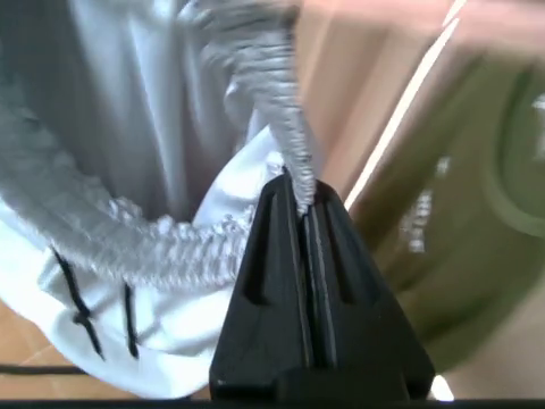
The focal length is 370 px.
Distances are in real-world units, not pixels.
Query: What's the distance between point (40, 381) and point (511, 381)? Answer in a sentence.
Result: The distance of point (40, 381) from point (511, 381) is about 44.6 inches.
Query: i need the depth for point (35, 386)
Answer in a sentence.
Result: The range from the camera to point (35, 386) is 36.3 inches.
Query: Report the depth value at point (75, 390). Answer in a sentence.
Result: As far as I can tell, point (75, 390) is 36.6 inches from the camera.
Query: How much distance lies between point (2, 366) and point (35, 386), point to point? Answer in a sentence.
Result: Measured in 3D, the distance from point (2, 366) to point (35, 386) is 4.2 inches.
